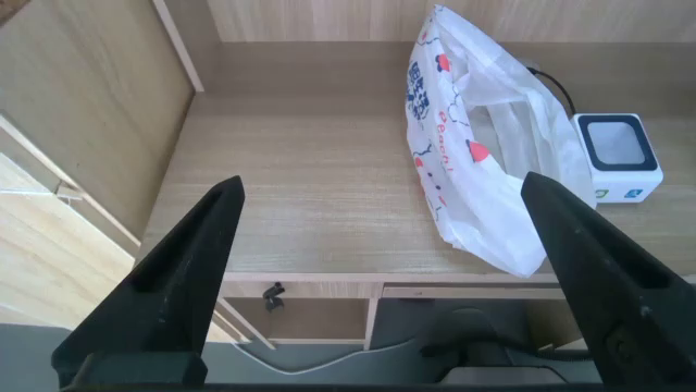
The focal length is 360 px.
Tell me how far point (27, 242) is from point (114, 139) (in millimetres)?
197

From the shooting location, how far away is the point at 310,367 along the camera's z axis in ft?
3.31

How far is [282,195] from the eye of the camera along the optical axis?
0.49m

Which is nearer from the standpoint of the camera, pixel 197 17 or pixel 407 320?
pixel 197 17

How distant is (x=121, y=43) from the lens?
437 millimetres

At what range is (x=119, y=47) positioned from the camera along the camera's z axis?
43.4cm

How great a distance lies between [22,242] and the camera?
487mm

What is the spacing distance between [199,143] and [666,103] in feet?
2.47

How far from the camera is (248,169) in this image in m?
0.52

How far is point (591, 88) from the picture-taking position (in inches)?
24.14

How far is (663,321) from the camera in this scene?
7.0 cm

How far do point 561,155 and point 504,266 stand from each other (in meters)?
0.16

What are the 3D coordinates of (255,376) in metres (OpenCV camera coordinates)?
(-0.244, 0.476, 1.007)

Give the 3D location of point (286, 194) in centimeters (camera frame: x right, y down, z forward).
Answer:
(-7.7, -1.2, 49.4)

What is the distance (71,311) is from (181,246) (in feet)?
3.13

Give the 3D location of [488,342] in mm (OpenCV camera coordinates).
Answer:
(414, 396, 1036)

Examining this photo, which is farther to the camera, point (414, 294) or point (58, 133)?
point (414, 294)

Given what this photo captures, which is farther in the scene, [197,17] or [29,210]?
[197,17]

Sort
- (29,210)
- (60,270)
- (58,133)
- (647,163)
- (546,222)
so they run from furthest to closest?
(60,270), (647,163), (29,210), (58,133), (546,222)

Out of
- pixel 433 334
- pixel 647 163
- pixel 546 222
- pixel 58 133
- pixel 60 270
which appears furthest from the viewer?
pixel 433 334

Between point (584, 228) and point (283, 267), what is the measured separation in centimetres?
37.4

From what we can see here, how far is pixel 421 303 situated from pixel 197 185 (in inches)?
31.81

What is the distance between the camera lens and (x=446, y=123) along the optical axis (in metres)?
0.41
